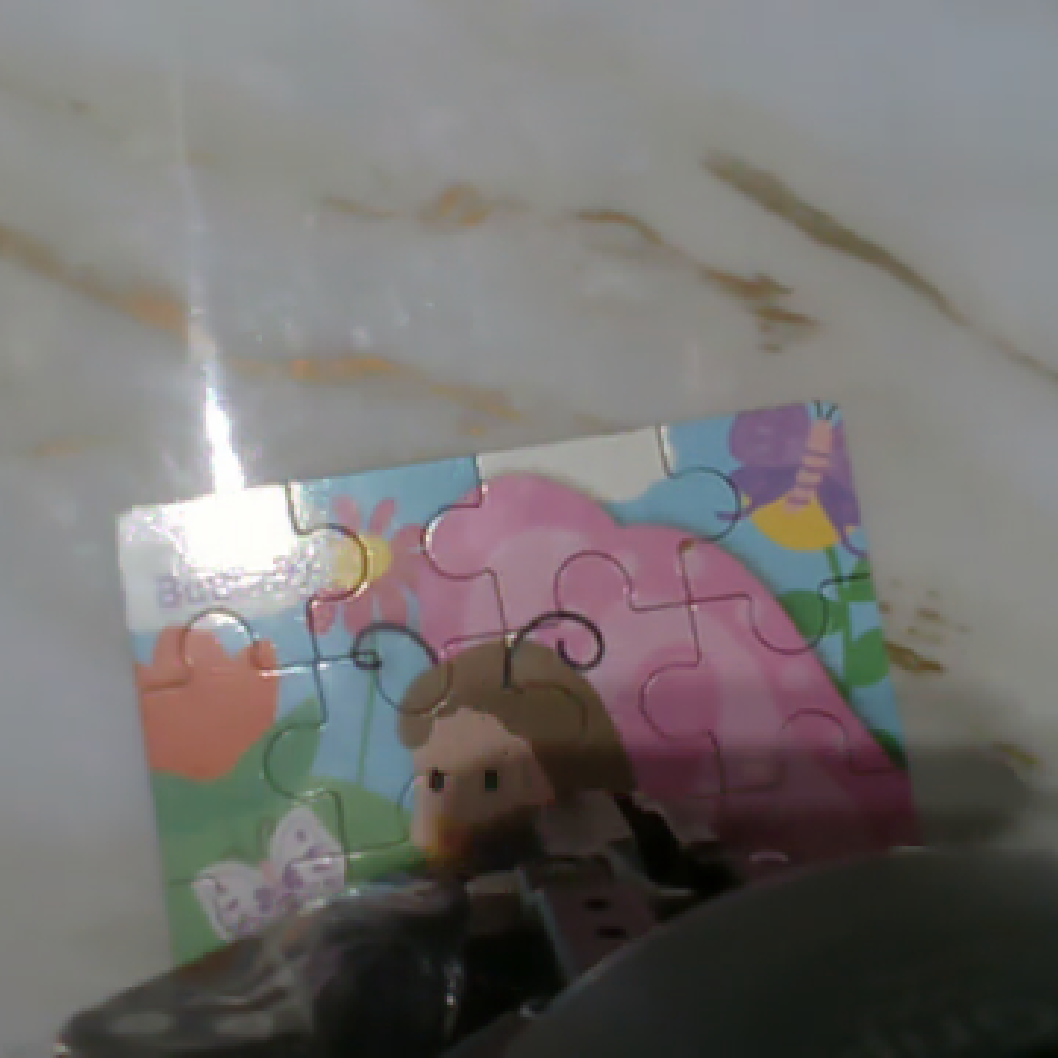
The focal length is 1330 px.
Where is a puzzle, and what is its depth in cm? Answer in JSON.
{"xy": [456, 642], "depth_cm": 23.4}
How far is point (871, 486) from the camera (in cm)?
24.0
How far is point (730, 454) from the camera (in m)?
0.238
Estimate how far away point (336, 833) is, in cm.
23.2
